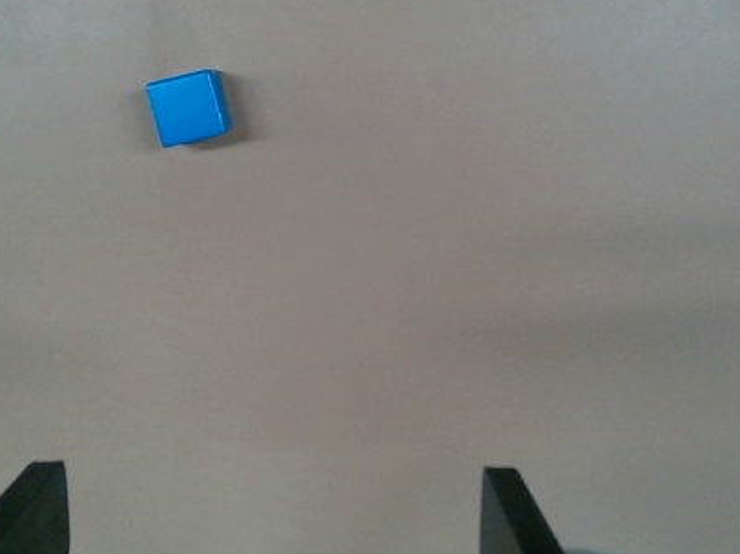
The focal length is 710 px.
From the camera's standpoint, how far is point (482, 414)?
0.649m

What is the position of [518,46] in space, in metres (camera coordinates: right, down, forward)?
(0.119, -0.185, 0.561)

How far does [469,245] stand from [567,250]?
0.085 metres

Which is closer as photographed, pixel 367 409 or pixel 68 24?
pixel 68 24

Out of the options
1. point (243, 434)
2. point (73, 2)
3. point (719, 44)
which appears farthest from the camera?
point (243, 434)

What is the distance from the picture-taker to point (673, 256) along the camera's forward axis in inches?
24.37

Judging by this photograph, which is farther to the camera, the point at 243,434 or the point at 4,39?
the point at 243,434

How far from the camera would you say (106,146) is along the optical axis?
561 millimetres

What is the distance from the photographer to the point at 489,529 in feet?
0.496

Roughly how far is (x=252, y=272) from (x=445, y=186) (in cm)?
17.8

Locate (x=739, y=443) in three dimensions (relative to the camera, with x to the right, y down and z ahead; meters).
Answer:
(0.337, 0.151, 0.674)

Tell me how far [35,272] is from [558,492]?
51.0 cm

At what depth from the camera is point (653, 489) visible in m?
0.682

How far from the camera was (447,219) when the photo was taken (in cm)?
59.7

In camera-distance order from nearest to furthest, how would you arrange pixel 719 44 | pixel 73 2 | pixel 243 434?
1. pixel 73 2
2. pixel 719 44
3. pixel 243 434

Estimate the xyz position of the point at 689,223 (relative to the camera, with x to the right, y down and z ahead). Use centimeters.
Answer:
(27.1, -4.7, 61.2)

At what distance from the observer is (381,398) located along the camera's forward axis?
0.638 m

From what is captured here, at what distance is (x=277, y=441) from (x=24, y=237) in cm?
28.4

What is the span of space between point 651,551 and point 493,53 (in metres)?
0.489

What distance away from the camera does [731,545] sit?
704 millimetres

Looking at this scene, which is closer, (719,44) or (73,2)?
(73,2)

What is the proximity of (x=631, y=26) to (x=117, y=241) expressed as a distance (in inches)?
17.97

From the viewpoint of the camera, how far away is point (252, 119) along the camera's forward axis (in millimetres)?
563
